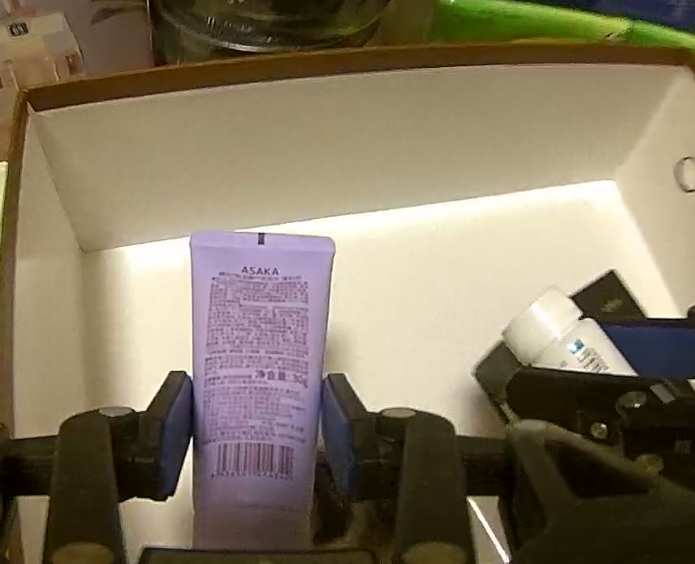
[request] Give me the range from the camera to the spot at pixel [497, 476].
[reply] 9.5 centimeters
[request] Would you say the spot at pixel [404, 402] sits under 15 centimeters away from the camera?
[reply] No
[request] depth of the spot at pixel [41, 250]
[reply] 20.7 centimeters
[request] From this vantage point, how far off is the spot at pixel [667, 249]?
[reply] 33.6 centimeters
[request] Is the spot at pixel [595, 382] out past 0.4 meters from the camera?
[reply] No
